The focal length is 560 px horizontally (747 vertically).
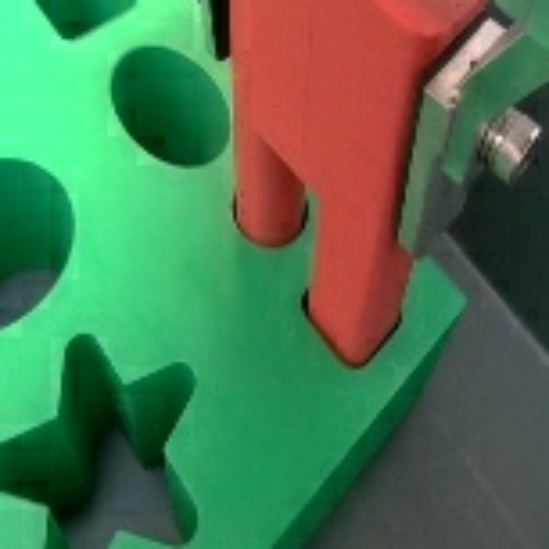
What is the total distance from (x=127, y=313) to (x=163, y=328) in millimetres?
12

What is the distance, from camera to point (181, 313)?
17.5cm

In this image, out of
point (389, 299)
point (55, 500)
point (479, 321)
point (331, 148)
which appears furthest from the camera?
point (479, 321)

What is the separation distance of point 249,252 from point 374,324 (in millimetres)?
48

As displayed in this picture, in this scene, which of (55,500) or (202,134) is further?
(202,134)

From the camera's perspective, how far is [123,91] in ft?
0.756

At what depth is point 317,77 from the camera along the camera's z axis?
0.415 feet

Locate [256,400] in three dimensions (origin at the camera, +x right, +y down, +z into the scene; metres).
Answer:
(-0.005, 0.027, 0.165)

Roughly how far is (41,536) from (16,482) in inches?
1.03

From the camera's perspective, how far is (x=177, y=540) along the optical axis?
0.639 ft

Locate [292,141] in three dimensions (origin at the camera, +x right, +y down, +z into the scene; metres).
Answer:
(0.005, -0.026, 0.145)

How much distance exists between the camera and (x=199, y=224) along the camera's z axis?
0.624 feet

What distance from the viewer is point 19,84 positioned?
211 millimetres

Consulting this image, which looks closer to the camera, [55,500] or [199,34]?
[55,500]

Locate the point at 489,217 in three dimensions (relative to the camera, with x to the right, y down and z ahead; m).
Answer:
(0.095, -0.019, 0.242)

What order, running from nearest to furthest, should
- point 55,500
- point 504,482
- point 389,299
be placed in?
1. point 389,299
2. point 55,500
3. point 504,482

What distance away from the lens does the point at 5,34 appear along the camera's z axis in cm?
22.3

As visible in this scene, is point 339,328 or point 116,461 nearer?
point 339,328

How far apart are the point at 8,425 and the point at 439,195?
0.122m

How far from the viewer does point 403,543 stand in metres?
0.201

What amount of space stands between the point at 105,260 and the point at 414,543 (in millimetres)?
129

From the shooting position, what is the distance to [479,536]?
0.667 feet

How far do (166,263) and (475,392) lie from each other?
130 mm
